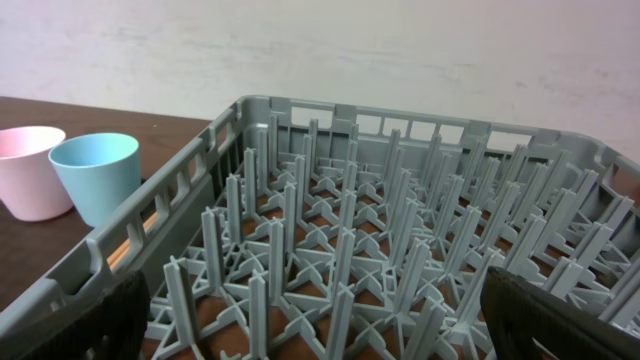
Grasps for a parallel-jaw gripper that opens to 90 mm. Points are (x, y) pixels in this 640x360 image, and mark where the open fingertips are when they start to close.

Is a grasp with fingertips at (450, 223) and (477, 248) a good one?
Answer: Yes

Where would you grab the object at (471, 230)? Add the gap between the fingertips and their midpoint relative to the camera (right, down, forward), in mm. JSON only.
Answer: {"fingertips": [[435, 221], [496, 251]], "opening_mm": 56, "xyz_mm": [132, 51, 289]}

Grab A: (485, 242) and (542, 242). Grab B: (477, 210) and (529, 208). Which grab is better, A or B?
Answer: B

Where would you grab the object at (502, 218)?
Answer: [[486, 205], [519, 212]]

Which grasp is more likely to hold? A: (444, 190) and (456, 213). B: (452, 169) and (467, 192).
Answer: A

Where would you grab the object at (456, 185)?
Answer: [[431, 196], [467, 207]]

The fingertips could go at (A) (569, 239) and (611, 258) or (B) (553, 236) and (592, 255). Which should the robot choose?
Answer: A

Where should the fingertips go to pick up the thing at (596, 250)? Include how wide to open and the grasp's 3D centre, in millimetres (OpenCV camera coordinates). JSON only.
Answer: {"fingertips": [[568, 239], [612, 259]], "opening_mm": 39, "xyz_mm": [291, 76, 343]}

